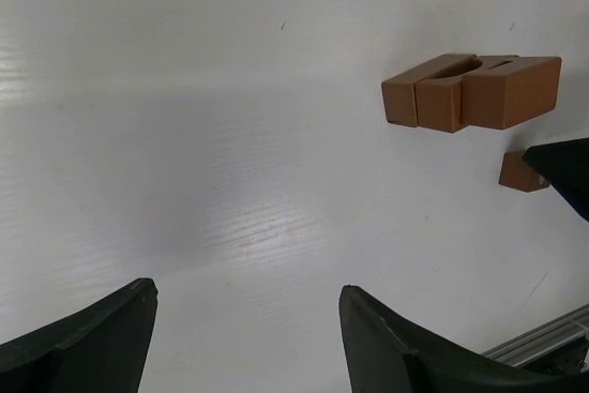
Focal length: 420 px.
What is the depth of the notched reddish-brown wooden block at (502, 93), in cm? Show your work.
Physical size ≈ 5.3 cm
Edge pixels: (462, 93), (557, 93)
Apparent size = 557 - 462 = 95 px
Distance from the camera = focal length · physical size / apparent size = 420 · 5.3 / 95 = 23.4 cm
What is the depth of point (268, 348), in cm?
33.8
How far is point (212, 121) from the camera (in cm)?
25.2
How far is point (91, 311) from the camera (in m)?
0.110
